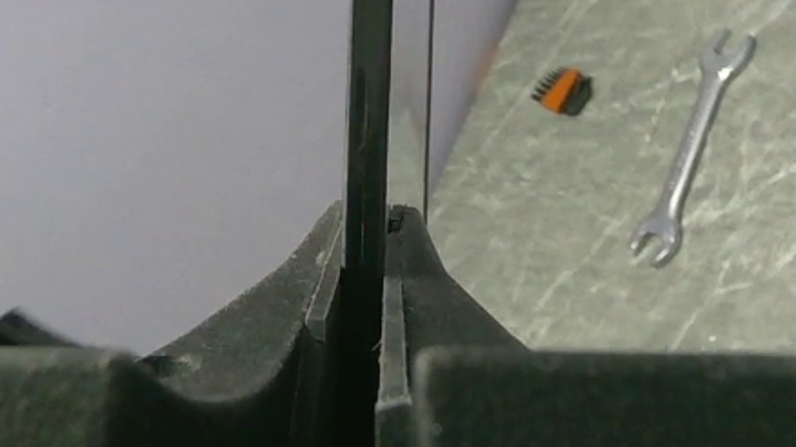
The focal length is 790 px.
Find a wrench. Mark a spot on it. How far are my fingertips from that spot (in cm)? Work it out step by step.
Where the fingertips would meet: pixel (372, 219), depth ≈ 14.9 cm
Wrench: pixel (724, 60), depth ≈ 69.9 cm
Forward = object depth - fingertip depth = 69.9 - 14.9 = 55.0 cm
Right of the fingertips ≈ 29.1 cm
Down from the fingertips ≈ -7.1 cm
Total distance = sqrt(forward^2 + right^2 + down^2) = sqrt(55.0^2 + 29.1^2 + (-7.1)^2) = 62.6 cm
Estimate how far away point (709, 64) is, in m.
0.71
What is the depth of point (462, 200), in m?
0.89
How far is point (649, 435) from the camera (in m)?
0.03
